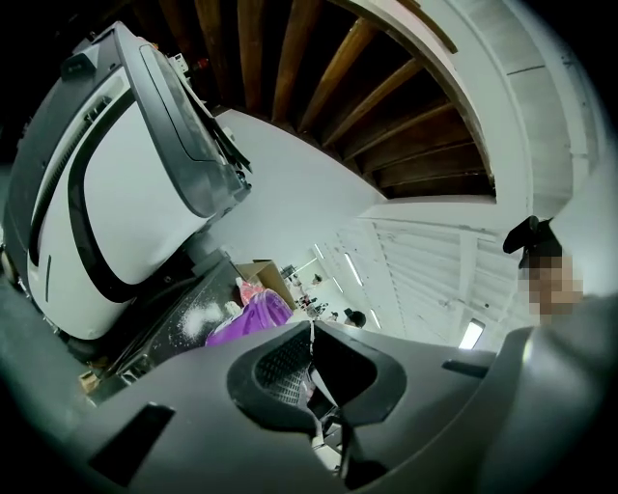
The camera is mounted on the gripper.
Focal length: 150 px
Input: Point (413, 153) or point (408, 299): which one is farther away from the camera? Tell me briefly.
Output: Point (408, 299), I'd say.
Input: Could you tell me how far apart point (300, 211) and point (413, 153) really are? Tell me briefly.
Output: I get 1.16 metres.
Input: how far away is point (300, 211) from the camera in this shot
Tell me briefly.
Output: Point (300, 211) sits about 1.52 metres away.
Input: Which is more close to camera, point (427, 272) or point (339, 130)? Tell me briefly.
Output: Point (339, 130) is closest.
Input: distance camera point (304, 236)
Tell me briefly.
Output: Looks like 1.62 metres.
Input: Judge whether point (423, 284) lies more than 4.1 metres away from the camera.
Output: no
